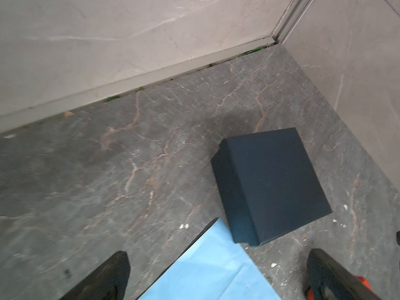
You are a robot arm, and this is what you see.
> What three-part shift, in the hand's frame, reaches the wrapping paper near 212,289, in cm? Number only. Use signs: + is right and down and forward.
-0.8, +16.3, +8.1
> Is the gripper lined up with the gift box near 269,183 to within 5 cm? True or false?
false
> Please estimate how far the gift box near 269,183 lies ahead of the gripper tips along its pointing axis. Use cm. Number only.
13.9
